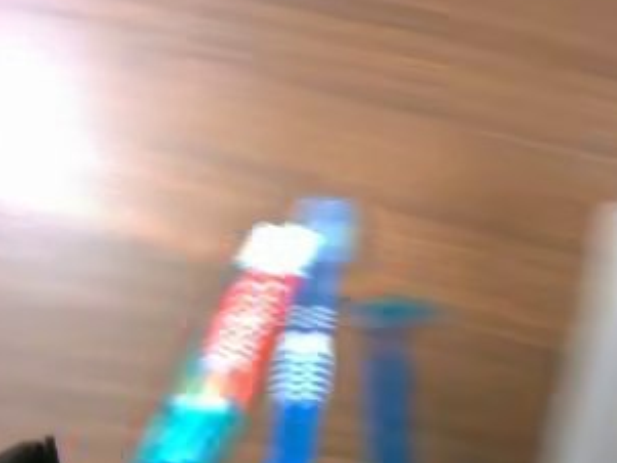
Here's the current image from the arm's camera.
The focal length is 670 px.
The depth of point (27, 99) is 35.1 centimetres.
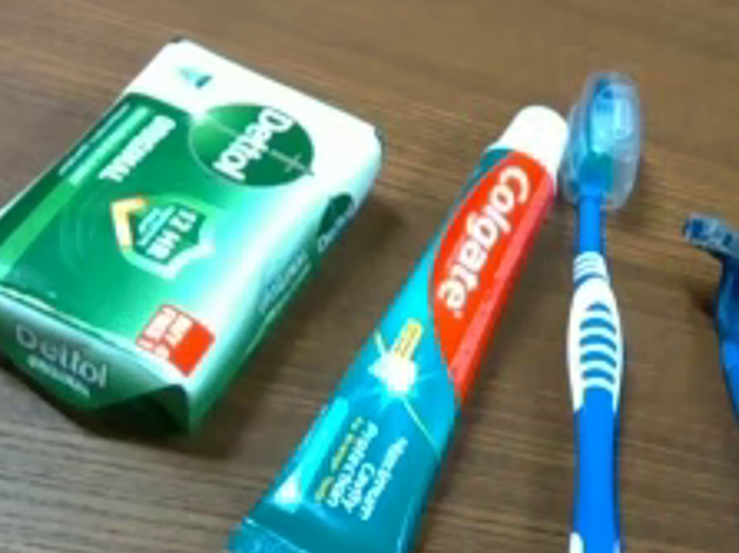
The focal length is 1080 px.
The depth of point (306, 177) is 25.2 centimetres.
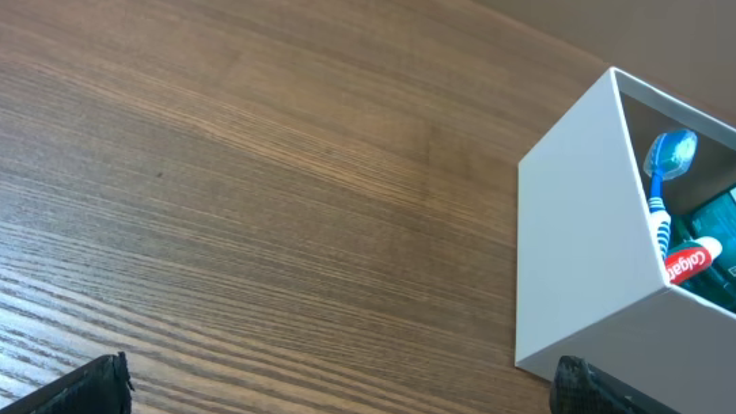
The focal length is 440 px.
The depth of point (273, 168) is 28.1 centimetres.
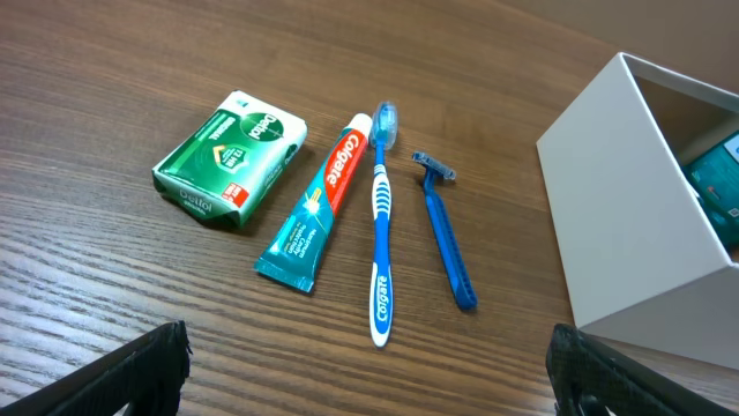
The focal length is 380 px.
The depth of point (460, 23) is 46.3 centimetres.
